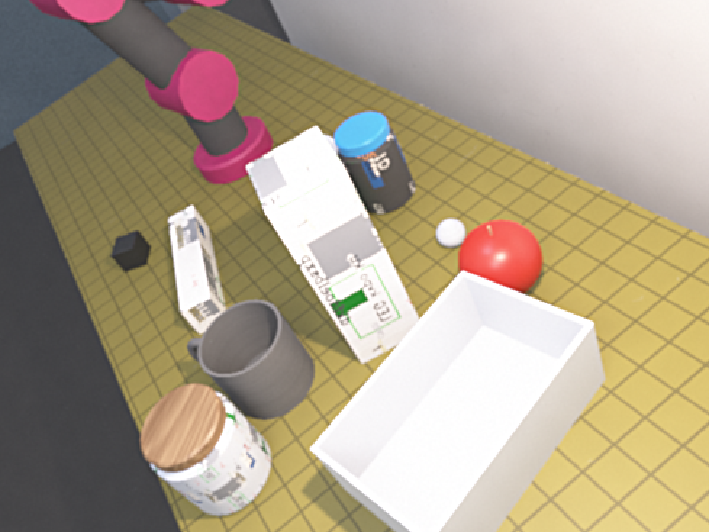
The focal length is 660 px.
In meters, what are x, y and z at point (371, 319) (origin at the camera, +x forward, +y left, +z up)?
(0.604, -0.015, -0.049)

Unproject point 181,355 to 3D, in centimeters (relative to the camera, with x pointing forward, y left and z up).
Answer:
(73.8, 19.6, -10.3)

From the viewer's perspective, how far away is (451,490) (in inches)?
20.47

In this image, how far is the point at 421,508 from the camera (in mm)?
519

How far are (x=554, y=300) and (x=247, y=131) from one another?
527 mm

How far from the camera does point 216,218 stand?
0.90 m

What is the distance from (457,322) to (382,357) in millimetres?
91

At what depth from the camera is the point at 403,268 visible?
702 mm

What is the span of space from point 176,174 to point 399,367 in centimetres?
61.5

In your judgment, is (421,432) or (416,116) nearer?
(421,432)

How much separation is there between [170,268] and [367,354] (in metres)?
0.35

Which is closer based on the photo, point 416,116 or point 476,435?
point 476,435

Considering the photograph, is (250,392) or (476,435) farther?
(250,392)

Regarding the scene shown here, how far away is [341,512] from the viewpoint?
543 mm

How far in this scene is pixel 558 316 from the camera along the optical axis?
508 mm

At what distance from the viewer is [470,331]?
600 mm

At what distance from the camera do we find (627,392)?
527mm
